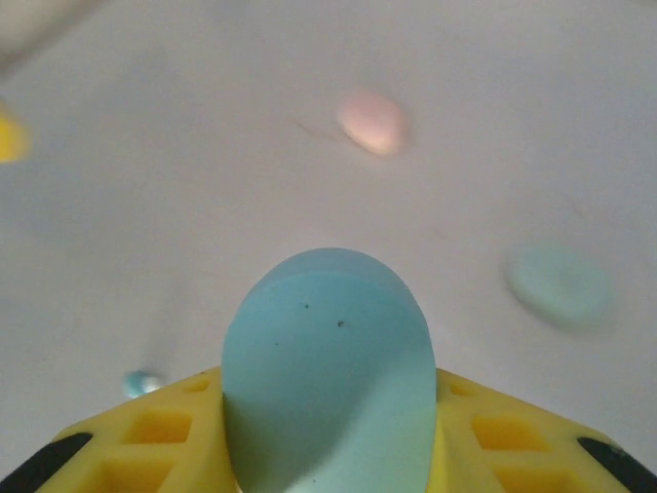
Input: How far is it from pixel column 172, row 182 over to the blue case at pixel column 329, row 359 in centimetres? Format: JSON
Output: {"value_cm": 36.1}
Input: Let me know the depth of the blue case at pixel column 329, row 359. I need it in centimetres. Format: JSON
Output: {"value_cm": 7.1}
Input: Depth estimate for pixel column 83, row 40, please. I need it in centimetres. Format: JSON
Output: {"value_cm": 54.1}
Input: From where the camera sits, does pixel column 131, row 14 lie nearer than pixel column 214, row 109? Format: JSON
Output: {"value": false}
